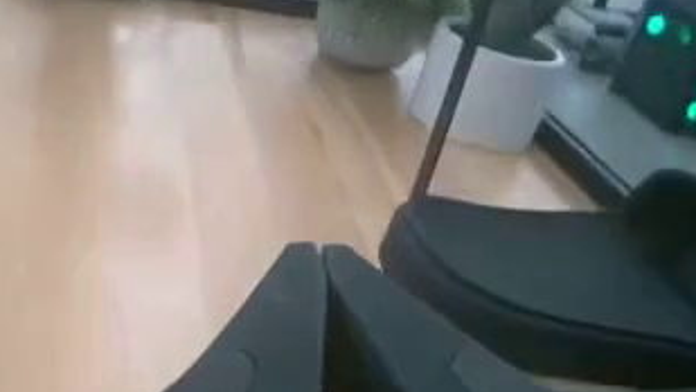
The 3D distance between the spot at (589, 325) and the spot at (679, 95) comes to 337.7cm.
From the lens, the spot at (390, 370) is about 7.4cm away.
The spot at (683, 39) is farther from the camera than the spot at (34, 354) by 305.1cm.
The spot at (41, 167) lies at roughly 38.9cm from the camera.
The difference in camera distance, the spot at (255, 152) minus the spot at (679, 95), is -287.8cm.
